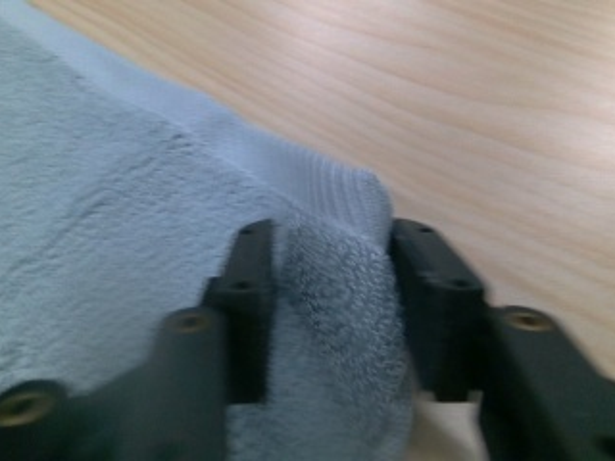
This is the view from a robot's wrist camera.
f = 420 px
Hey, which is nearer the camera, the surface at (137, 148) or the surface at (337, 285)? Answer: The surface at (337, 285)
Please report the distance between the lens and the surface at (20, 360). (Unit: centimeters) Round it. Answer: 9cm
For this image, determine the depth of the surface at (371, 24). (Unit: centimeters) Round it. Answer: 17cm
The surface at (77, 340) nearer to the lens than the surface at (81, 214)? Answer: Yes
